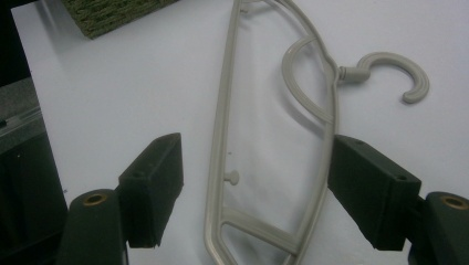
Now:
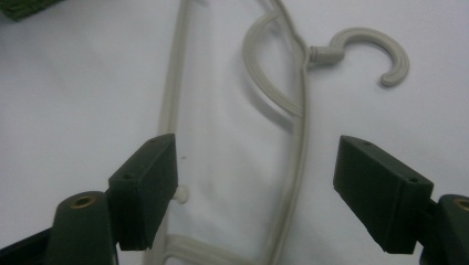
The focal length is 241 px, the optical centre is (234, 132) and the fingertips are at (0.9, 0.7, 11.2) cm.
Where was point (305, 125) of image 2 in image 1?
[335, 131]
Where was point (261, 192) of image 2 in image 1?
[295, 184]
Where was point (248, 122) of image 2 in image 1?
[284, 127]
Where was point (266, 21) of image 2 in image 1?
[300, 45]
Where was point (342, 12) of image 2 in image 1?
[368, 39]
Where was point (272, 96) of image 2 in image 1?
[306, 106]
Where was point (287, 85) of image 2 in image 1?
[319, 98]
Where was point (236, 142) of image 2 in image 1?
[274, 143]
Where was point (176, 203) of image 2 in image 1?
[229, 184]
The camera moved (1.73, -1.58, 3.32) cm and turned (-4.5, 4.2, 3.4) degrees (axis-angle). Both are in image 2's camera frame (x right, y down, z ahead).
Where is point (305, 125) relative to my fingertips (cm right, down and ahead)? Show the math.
In image 1: (335, 131)
Lens distortion: small
With the camera's turn undone = (335, 131) rotated by (4.5, -4.2, -3.4) degrees = (314, 107)
Parallax in y = 107 - 125 = -18 px
Pixels from centre = 107 - 132 = -25 px
Depth = (focal length × move down - pixels from centre × move ahead) / parallax = (241 × (-1.58) - (-25) × 3.32) / (-18) = (-380.78 - (-83)) / (-18) = -297.78 / (-18) = 16.5 cm
Right of the camera = (x - centre x) × depth / focal length = (305 - 234) × 16.5 / 241 = 4.9 cm
Down from the camera = (y - centre y) × depth / focal length = (125 - 132) × 16.5 / 241 = -0.5 cm
Offset = (right, down, depth) - fingertips = (4.9, -0.5, 16.5) - (0.9, 0.7, 11.2) = (4.0, -1.2, 5.3) cm
Between the fingers? no
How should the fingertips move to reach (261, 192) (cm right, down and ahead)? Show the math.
In image 1: (295, 184)
Lens distortion: small
With the camera's turn undone = (295, 184) rotated by (4.5, -4.2, -3.4) degrees = (278, 161)
Parallax in y = 161 - 192 = -31 px
Pixels from centre = 161 - 132 = 29 px
Depth = (focal length × move down - pixels from centre × move ahead) / parallax = (241 × (-1.58) - 29 × 3.32) / (-31) = (-380.78 - 96.28) / (-31) = -477.06 / (-31) = 15.4 cm
Right of the camera = (x - centre x) × depth / focal length = (261 - 234) × 15.4 / 241 = 1.7 cm
Down from the camera = (y - centre y) × depth / focal length = (192 - 132) × 15.4 / 241 = 3.8 cm
Offset = (right, down, depth) - fingertips = (1.7, 3.8, 15.4) - (0.9, 0.7, 11.2) = (0.8, 3.1, 4.2) cm
Between the fingers? no
